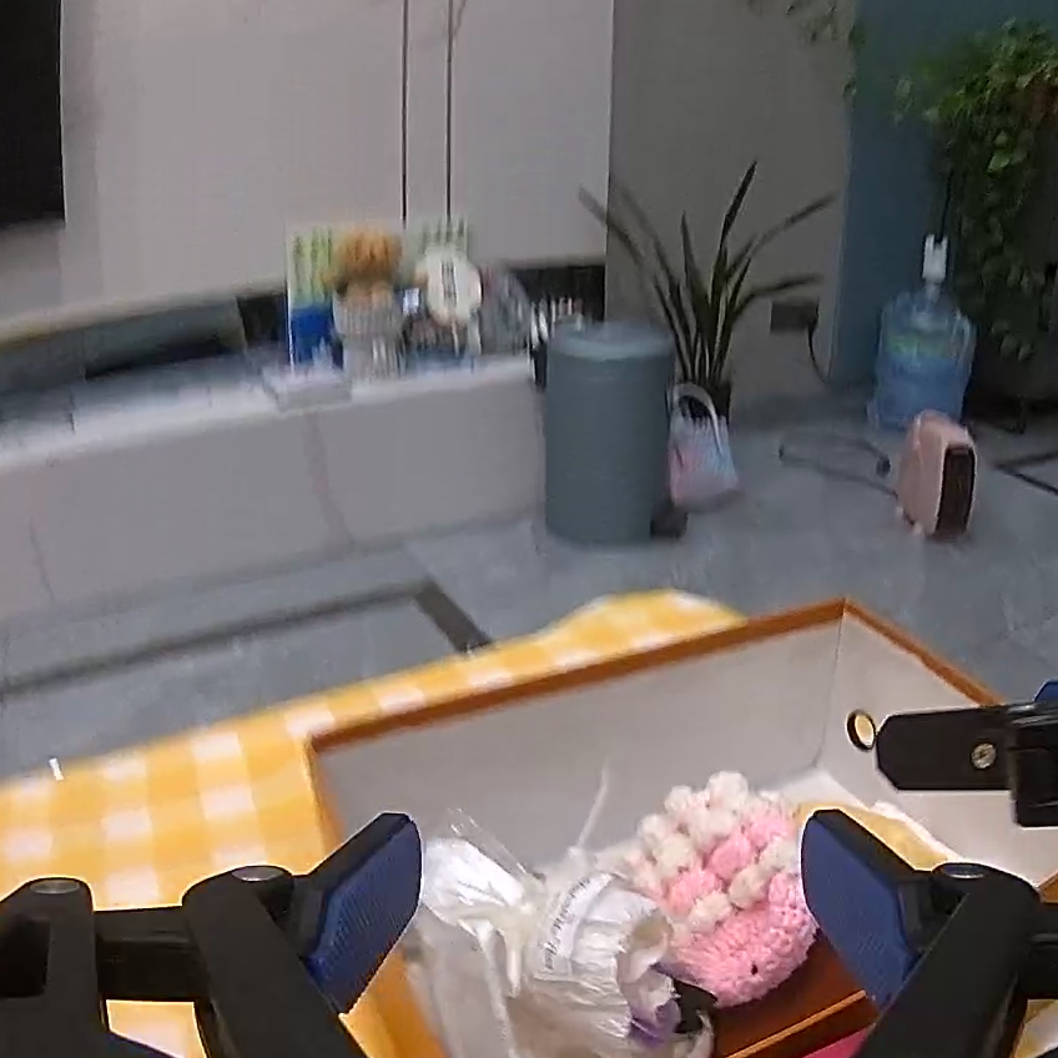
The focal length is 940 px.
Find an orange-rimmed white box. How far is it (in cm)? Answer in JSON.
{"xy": [762, 696], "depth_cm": 47.7}
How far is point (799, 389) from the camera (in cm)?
246.9
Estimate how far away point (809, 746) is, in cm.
51.1
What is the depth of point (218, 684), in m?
1.320
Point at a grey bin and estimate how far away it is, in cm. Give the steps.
Pixel: (609, 374)
Edge pixels: (600, 544), (612, 321)
Apparent size = √((612 - 600)² + (544 - 321)²) = 223 px
Physical size ≈ 41.9 cm
Depth = focal length · physical size / apparent size = 940 · 41.9 / 223 = 176.6 cm
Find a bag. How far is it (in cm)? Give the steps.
Pixel: (700, 442)
Edge pixels: (684, 384), (708, 505)
Apparent size = √((708 - 684)² + (505 - 384)²) = 123 px
Physical size ≈ 26.4 cm
Depth = focal length · physical size / apparent size = 940 · 26.4 / 123 = 201.8 cm
